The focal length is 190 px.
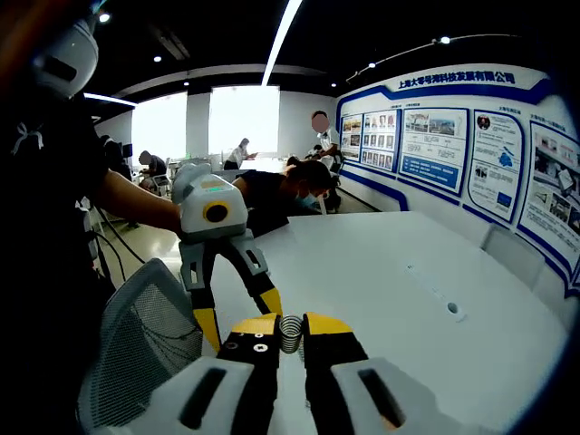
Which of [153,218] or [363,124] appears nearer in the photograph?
[153,218]

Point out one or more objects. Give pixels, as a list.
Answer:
- header (456, 86)

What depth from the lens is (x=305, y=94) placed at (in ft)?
13.14

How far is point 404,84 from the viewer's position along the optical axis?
1.99 metres

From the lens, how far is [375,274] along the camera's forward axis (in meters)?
0.51

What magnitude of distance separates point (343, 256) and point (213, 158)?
4.35m

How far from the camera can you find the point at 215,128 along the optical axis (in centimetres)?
385.9

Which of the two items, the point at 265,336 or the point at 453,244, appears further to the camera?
the point at 453,244

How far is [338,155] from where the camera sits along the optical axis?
2.70 m

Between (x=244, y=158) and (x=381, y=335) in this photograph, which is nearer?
(x=381, y=335)

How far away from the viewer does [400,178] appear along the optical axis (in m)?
2.60

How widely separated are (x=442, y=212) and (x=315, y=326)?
2.58 m

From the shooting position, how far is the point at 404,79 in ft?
6.38

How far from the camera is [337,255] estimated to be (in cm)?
60.4

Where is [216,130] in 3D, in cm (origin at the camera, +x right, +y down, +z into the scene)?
(-182.7, -223.3, 387.9)

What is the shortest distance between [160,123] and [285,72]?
324.8 cm

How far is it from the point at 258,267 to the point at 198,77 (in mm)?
5049

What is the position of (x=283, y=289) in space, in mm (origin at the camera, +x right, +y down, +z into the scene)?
(-25, 160, 451)
